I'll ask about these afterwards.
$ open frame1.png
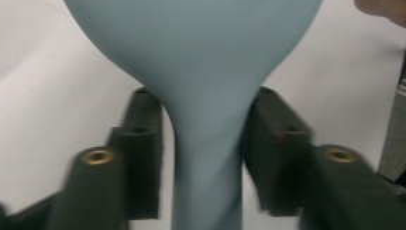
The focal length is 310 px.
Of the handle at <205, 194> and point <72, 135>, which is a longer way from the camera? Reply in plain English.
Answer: Point <72, 135>.
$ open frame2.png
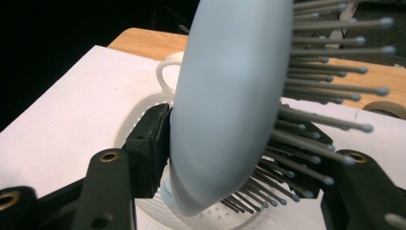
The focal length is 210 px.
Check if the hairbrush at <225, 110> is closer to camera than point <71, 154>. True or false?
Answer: True
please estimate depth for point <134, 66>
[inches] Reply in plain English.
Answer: About 15.4 inches from the camera.
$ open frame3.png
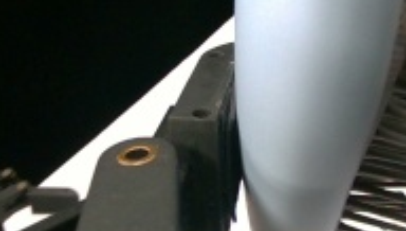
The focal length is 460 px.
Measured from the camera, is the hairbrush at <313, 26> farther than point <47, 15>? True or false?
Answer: False
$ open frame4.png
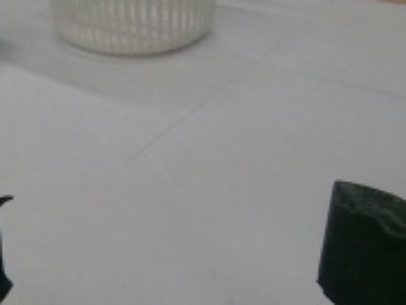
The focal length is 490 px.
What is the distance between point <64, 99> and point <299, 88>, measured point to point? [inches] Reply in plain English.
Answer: 5.6 inches or so.
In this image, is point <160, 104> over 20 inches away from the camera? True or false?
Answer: False
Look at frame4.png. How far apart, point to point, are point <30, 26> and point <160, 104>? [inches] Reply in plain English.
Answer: It's about 7.0 inches.
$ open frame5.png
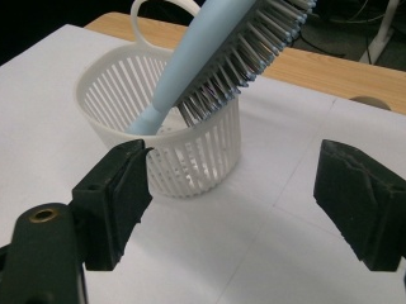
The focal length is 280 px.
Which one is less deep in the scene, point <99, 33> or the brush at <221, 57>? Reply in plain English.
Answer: The brush at <221, 57> is closer.
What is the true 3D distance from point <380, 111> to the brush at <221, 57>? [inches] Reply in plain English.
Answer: They're about 8.8 inches apart.
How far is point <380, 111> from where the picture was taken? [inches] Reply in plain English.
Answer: Its depth is about 10.8 inches.
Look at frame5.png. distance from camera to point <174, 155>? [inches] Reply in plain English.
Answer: Its depth is about 7.5 inches.
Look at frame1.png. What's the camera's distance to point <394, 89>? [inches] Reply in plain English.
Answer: It's roughly 9.6 inches from the lens.
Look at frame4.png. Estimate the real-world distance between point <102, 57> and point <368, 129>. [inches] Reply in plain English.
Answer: ~7.2 inches
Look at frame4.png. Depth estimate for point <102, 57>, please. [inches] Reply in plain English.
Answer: Point <102, 57> sits about 13.7 inches away.
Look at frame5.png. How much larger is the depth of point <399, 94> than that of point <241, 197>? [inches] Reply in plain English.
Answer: Point <399, 94> is farther by 2.7 inches.
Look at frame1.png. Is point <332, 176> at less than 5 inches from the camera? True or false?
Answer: True
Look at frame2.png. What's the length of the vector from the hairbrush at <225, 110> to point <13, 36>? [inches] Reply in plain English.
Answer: Roughly 45.8 inches.
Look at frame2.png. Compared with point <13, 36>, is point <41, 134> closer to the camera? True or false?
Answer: True
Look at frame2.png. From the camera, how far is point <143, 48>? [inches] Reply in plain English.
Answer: The depth is 18.0 inches.
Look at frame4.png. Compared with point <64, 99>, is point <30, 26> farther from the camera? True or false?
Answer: True
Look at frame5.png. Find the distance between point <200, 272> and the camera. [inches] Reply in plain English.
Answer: Looks like 8.1 inches.
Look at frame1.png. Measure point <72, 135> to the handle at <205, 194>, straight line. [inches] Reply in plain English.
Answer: It comes to 5.3 inches.
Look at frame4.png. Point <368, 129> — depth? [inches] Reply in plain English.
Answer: 10.8 inches.
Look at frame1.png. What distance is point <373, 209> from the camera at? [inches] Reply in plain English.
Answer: I'd say 2.3 inches.
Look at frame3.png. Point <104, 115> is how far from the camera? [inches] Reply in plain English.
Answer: Approximately 52.9 inches.
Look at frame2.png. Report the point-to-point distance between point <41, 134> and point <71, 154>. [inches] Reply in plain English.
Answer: Somewhere around 3.6 inches.
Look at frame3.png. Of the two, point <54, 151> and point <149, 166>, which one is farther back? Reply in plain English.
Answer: That's point <54, 151>.
